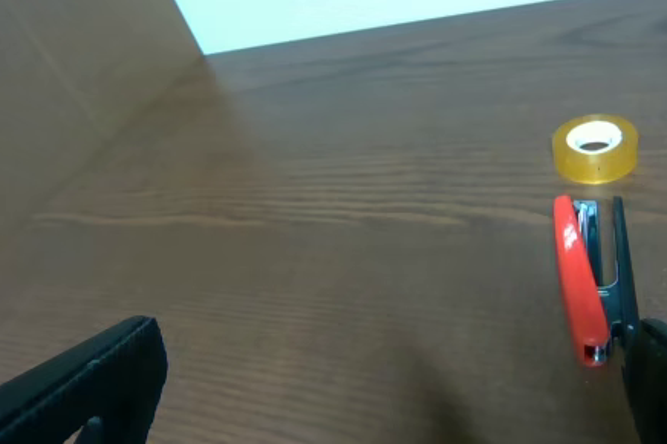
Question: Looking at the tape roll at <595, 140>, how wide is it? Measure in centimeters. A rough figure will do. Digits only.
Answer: 5

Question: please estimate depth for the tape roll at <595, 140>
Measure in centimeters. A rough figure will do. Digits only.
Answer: 34

